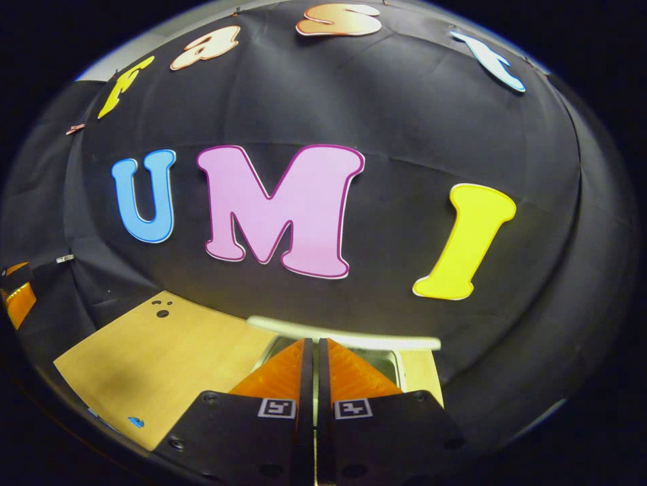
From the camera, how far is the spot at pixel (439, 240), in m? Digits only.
0.378
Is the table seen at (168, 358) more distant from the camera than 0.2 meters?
Yes
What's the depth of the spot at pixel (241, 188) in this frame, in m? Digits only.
0.401
